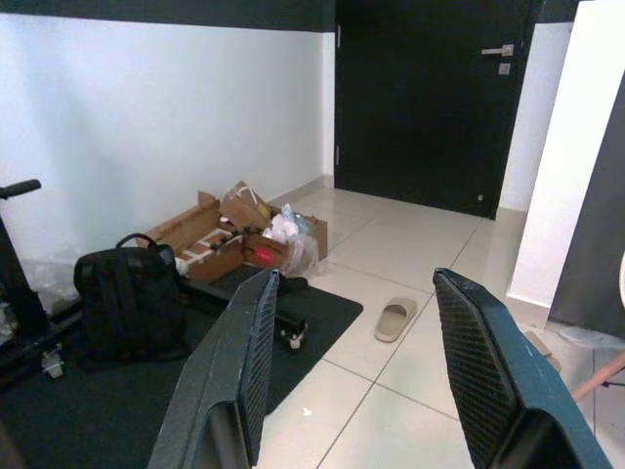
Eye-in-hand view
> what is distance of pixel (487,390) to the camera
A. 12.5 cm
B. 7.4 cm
B
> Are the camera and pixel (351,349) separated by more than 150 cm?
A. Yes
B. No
B
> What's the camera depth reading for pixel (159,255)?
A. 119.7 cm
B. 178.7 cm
A
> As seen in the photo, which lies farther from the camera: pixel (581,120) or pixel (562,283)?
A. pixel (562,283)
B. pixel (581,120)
A
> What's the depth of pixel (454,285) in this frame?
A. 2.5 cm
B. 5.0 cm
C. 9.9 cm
C
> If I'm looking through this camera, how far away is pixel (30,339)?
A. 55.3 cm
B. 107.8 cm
B
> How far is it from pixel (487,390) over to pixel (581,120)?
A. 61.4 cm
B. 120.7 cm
B
